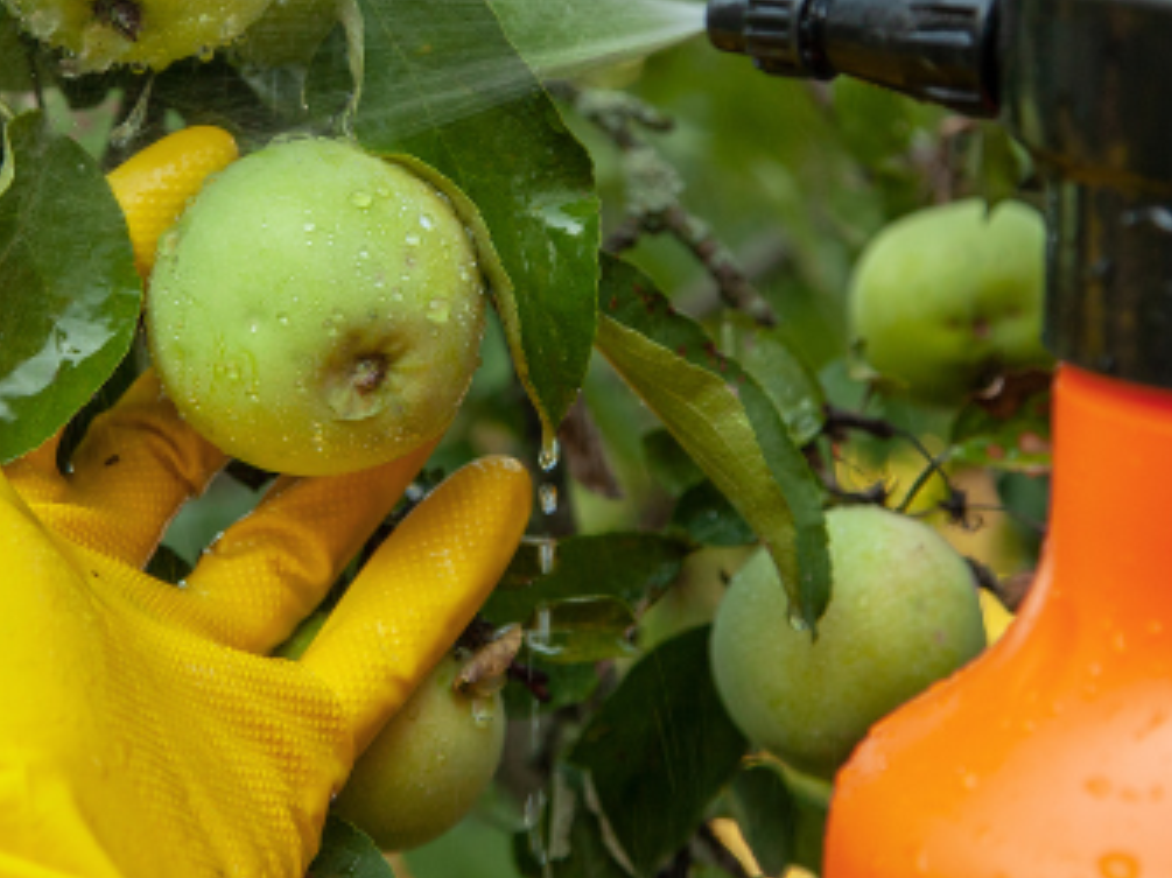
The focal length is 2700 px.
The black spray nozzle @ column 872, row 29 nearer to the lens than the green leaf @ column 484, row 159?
yes
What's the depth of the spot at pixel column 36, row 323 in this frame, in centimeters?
about 50.9 cm
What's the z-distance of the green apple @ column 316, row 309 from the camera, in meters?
about 0.493 m
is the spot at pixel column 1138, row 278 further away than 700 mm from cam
no
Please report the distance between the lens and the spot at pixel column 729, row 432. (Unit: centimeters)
about 54.4 cm
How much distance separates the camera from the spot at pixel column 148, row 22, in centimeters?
about 51.8 cm
